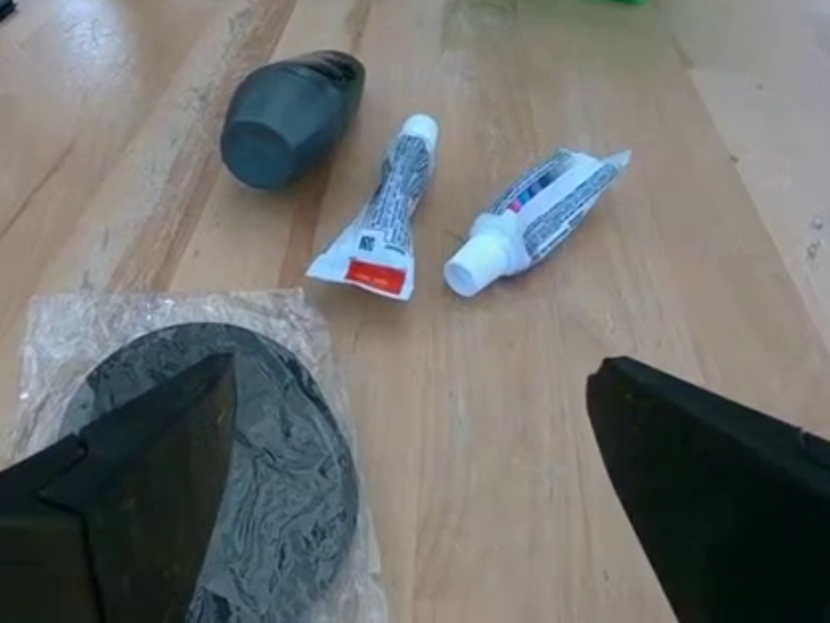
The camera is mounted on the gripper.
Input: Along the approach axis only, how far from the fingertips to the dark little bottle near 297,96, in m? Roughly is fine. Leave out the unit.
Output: 0.16
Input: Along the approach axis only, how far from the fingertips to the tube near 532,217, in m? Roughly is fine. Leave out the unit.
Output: 0.13
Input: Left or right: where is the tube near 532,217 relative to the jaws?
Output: right
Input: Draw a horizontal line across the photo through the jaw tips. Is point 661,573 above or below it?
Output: below
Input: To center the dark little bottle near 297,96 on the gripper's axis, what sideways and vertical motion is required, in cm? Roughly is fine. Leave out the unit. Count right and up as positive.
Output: [-3, 3]
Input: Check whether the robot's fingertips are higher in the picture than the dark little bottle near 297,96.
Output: no
